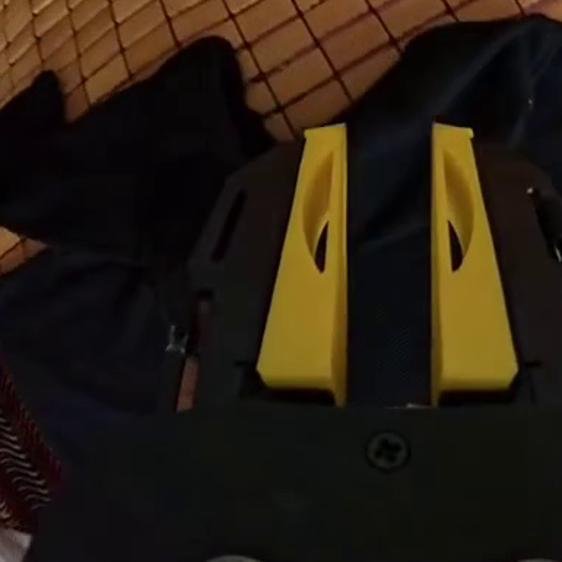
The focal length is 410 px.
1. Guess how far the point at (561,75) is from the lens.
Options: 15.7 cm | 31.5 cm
15.7 cm
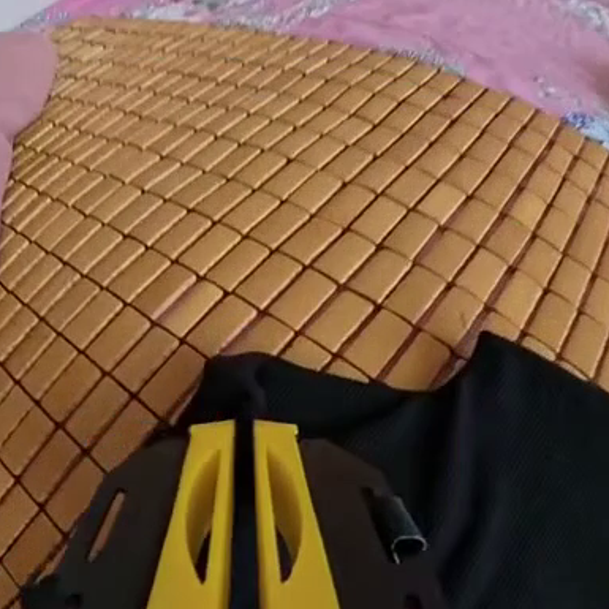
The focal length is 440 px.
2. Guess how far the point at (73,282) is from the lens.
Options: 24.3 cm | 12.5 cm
24.3 cm
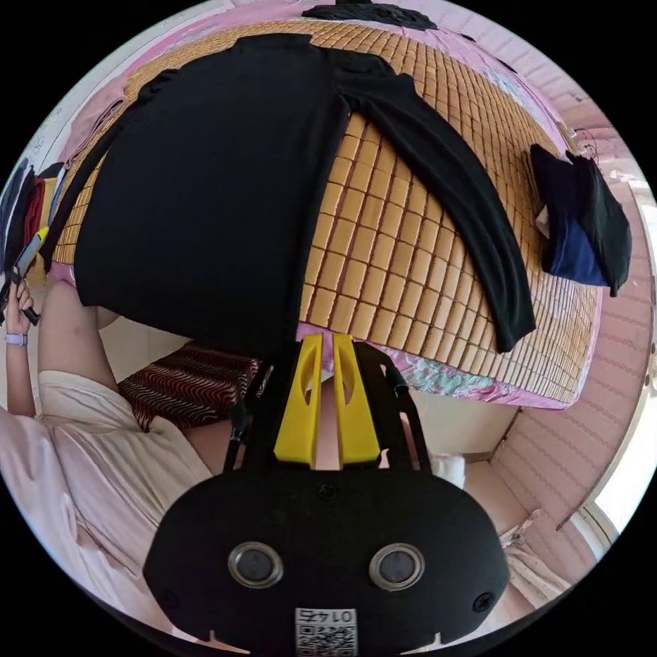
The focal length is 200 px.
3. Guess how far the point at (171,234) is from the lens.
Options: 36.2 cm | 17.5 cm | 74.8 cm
17.5 cm
